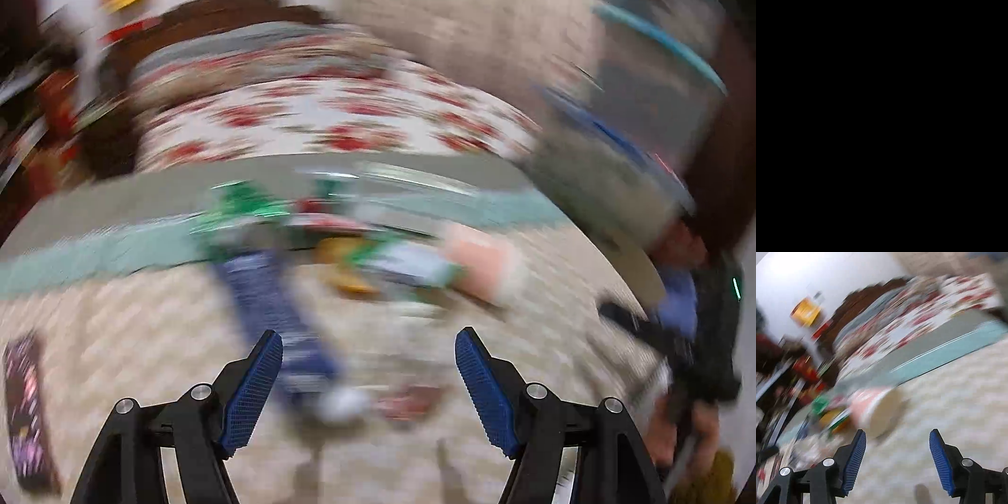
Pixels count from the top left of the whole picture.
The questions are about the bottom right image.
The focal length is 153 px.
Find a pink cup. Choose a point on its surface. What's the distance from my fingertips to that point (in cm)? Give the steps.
Where the fingertips would meet: pixel (898, 439), depth ≈ 12.9 cm
Pink cup: pixel (877, 409), depth ≈ 21.5 cm
Forward = object depth - fingertip depth = 21.5 - 12.9 = 8.6 cm
Right of the fingertips ≈ -2.9 cm
Down from the fingertips ≈ -2.0 cm
Straight-line distance = √(forward² + right² + down²) = √(8.6² + (-2.9)² + (-2.0)²) = 9.3 cm
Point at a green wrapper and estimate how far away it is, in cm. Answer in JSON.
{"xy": [821, 403], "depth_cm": 40.5}
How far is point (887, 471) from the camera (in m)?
0.17
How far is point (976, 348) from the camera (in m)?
0.24
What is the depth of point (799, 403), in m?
1.56
